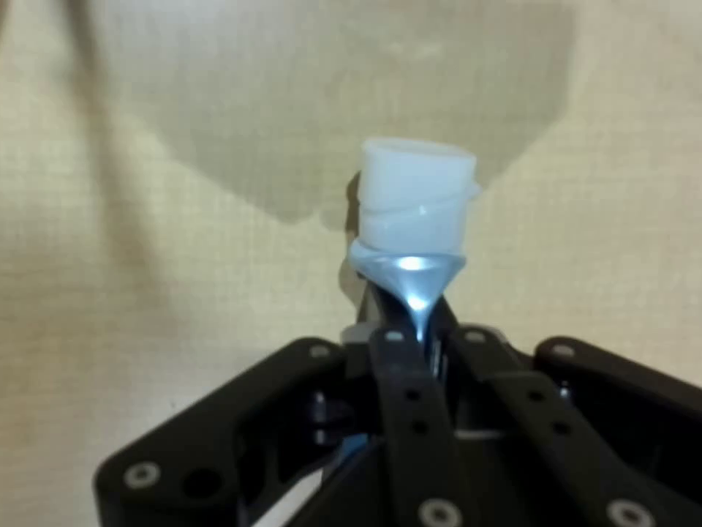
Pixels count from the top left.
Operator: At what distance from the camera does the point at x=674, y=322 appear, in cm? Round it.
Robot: 22 centimetres
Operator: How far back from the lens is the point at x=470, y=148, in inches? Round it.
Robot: 7 inches
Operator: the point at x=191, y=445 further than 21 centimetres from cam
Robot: no
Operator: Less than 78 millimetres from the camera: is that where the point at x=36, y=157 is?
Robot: no
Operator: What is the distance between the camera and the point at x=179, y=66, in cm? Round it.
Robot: 16 centimetres
